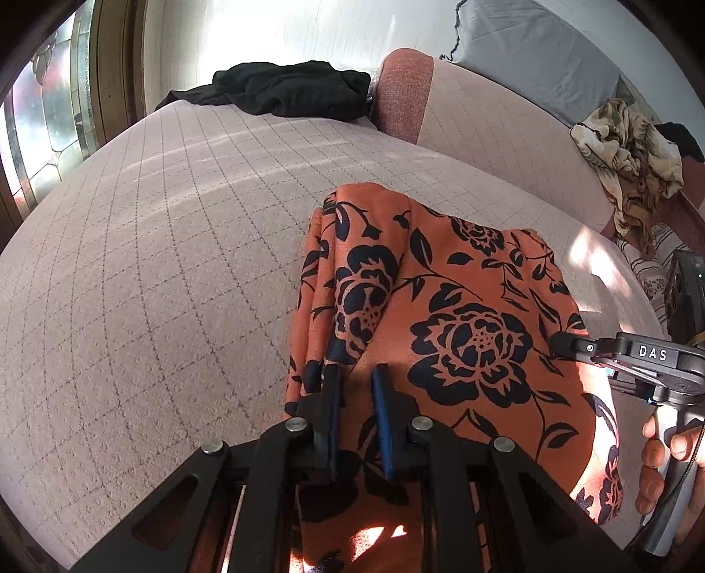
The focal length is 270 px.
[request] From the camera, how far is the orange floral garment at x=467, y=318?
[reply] About 13.6 cm.
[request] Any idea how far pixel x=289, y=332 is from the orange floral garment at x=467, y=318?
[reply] About 10.2 cm.
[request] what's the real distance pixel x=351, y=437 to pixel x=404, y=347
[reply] About 4.9 cm.
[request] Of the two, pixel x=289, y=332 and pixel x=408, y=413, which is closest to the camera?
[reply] Pixel x=408, y=413.
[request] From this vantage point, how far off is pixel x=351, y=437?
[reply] About 9.5 cm.
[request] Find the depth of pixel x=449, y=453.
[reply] About 6.3 cm.
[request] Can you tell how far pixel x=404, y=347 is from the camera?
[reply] About 12.3 cm.
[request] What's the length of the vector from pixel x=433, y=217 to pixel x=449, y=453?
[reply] About 16.0 cm.
